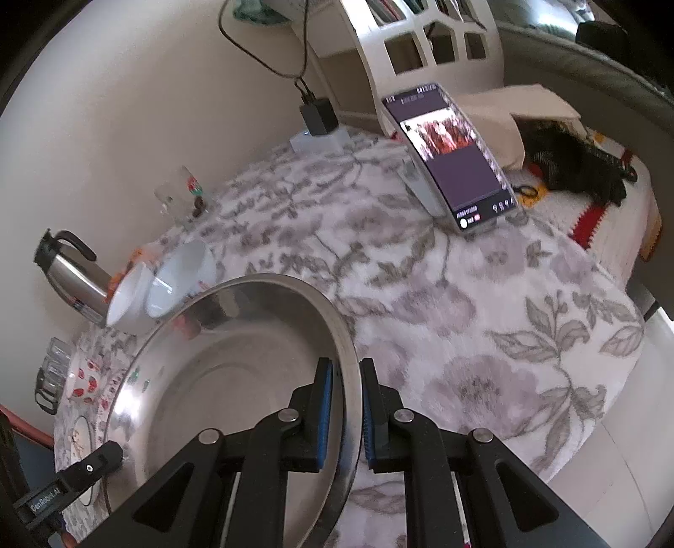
Input: Between the steel plate at pixel 236,380 and the flowered tablecloth at pixel 485,321, what's the distance?
Output: 187 mm
Input: Distance of the point at 376,488 relative to the phone at pixel 451,156?
Output: 276 mm
Input: Estimate how far from the lens the flowered tablecloth at pixel 485,321 is.
Output: 172 mm
